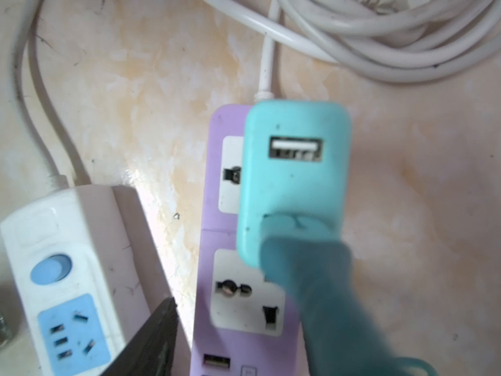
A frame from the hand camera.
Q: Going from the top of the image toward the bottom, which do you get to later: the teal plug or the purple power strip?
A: the purple power strip
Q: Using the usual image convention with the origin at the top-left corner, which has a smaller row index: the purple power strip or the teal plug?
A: the teal plug
